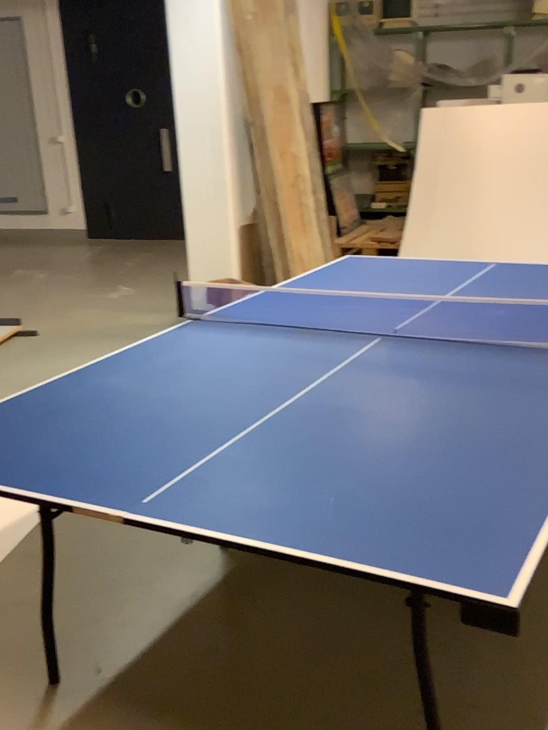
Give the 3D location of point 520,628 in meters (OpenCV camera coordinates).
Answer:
(0.73, 0.78, 2.47)

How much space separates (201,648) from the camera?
2.45 m

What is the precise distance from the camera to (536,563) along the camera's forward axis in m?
2.64

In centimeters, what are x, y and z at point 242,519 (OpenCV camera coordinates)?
(-6, 29, 160)

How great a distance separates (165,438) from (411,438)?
0.57 meters

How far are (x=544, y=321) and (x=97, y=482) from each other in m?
1.56

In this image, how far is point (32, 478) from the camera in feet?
5.89

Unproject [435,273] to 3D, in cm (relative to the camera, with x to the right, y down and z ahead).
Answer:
(58, -33, 306)

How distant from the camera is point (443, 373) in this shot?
2351 mm

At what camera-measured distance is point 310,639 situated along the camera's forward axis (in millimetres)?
2460

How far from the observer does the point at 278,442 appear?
1949 millimetres

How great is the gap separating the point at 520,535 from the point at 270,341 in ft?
4.61

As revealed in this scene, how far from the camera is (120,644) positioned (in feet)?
8.14

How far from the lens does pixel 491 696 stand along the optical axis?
7.11ft

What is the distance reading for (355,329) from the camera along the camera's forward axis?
2737 mm
